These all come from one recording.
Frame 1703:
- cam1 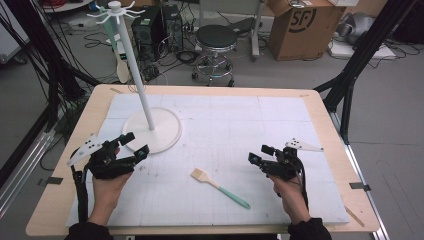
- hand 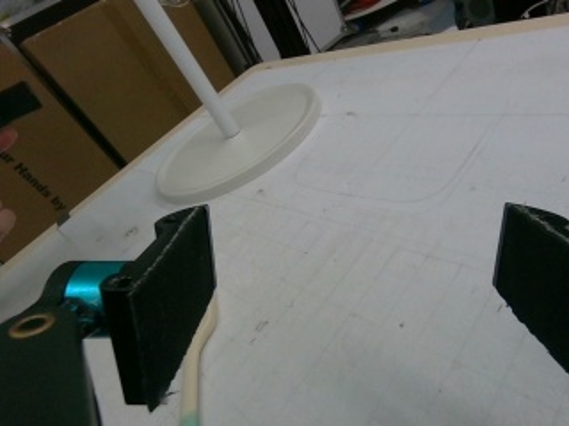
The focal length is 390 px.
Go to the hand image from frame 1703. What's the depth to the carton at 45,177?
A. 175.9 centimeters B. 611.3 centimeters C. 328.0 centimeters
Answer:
A. 175.9 centimeters
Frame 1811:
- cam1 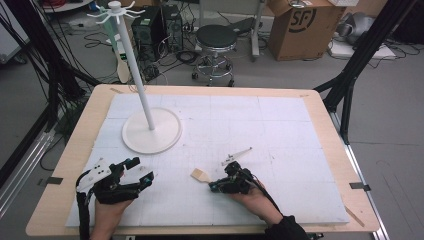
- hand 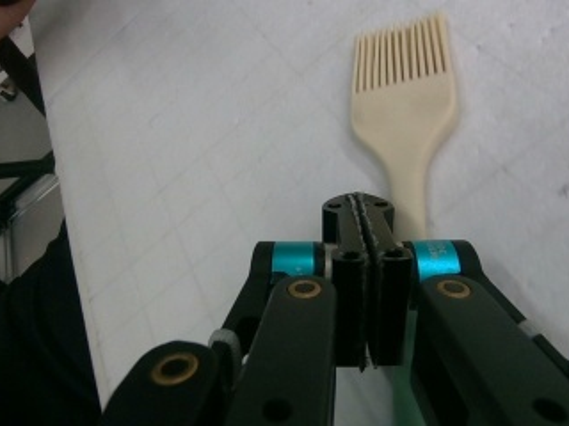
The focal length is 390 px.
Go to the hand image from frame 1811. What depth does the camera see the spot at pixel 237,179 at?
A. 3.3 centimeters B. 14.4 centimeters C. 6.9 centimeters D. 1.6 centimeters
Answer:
B. 14.4 centimeters
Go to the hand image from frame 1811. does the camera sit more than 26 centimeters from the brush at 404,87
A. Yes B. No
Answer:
B. No
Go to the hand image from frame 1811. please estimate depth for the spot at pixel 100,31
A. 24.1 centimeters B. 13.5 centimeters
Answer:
A. 24.1 centimeters
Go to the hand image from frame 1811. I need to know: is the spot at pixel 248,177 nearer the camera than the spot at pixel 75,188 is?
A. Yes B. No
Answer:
A. Yes
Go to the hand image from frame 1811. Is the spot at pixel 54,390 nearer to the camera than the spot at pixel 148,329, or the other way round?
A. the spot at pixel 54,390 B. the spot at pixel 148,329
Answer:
B. the spot at pixel 148,329
